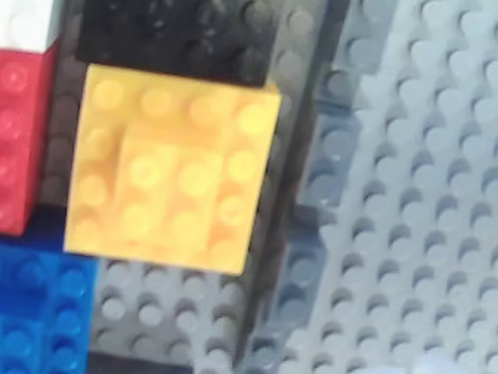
Estimate the distance between the camera and the orange brick at (172,150).
Answer: 0.119 metres
gripper aperture needed for the orange brick at (172,150)?
Answer: 0.031 metres
